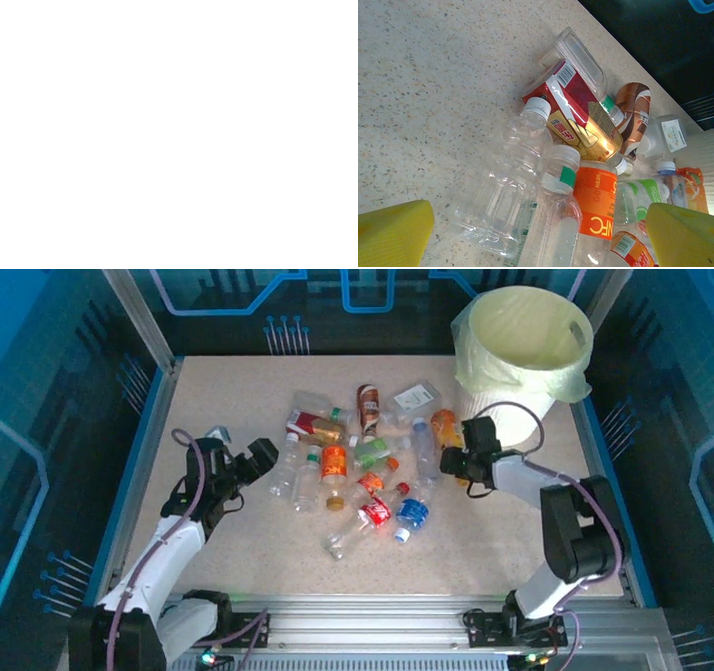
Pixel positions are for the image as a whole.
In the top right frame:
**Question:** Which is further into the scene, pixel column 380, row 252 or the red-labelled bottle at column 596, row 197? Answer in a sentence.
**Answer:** Of pixel column 380, row 252 and the red-labelled bottle at column 596, row 197, the camera is farther from the red-labelled bottle at column 596, row 197.

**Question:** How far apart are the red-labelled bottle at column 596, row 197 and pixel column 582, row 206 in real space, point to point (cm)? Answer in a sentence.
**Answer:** The segment joining the red-labelled bottle at column 596, row 197 and pixel column 582, row 206 has a length of 1.9cm.

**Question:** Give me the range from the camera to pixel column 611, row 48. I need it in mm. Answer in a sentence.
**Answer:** From the viewpoint of this photo, pixel column 611, row 48 is 479mm away.

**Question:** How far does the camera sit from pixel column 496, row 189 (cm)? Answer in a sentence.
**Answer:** Pixel column 496, row 189 sits 22.9cm from the camera.

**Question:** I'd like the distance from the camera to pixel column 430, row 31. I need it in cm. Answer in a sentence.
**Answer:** Pixel column 430, row 31 has a depth from the camera of 23.7cm.

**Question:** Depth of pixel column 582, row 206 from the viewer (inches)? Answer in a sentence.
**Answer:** In this image, the depth of pixel column 582, row 206 is roughly 9.8in.

